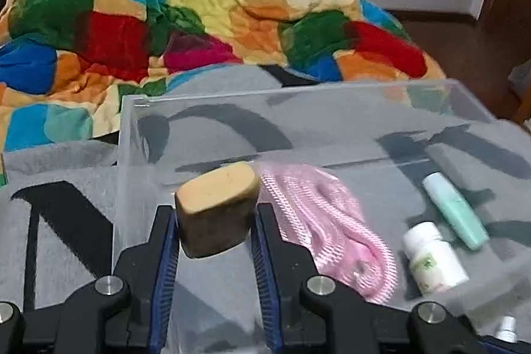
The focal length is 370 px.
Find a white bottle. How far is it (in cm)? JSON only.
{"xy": [435, 256], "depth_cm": 17.8}
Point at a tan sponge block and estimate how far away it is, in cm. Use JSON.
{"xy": [215, 210], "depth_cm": 10.4}
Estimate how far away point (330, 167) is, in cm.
27.6
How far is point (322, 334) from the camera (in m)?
0.065
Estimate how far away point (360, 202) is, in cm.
24.8
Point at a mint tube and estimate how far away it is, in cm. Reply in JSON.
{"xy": [456, 210], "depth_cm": 22.1}
